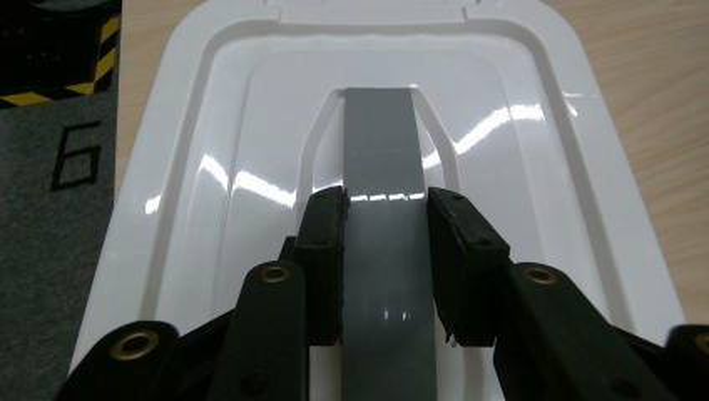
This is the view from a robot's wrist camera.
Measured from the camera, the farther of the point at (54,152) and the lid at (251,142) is the point at (54,152).
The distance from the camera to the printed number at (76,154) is 97.8 cm.
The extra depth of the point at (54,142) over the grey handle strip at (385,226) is 90.3 cm.
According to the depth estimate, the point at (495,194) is 11.4 cm from the camera.
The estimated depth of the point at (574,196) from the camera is 11.3 cm.
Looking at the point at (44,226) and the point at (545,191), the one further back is the point at (44,226).
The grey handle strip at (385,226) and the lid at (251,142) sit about 5.7 cm from each other.
